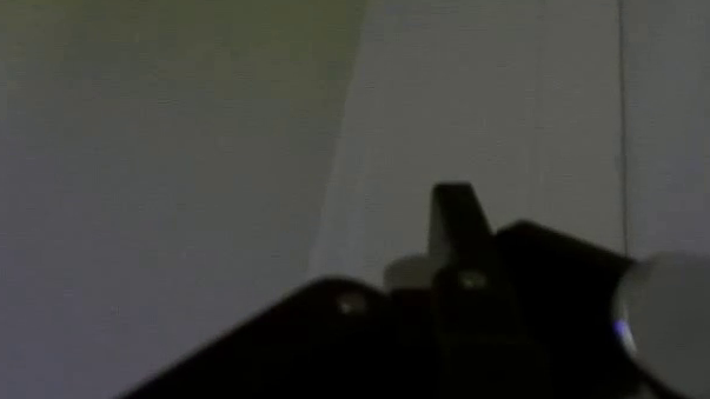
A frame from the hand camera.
How far into the scene is point x=584, y=175, counting from the camera? (Unit: inches) Leave out the unit.
12.4

Let me know whether point x=602, y=132 is farther from the camera than 30 inches. Answer yes or no.
no

I'd like the distance from the camera to point x=194, y=184. (Unit: inches) Leave out the unit.
13.0

camera to point x=539, y=38 distance pls
(Unit: inches) Leave out the unit.
13.8

Estimate how far point x=515, y=130 lies from point x=584, y=175 in the physical scene. (Unit: inches) Leave out the unit.
1.2

depth of point x=515, y=130
(Unit: inches) Leave out the unit.
12.8

How far does point x=264, y=210 lie from the point of view of this shot? (Unit: inches) Leave out the unit.
12.8

What's the camera's distance to point x=291, y=190? (Unit: inches) Leave out the unit.
13.0

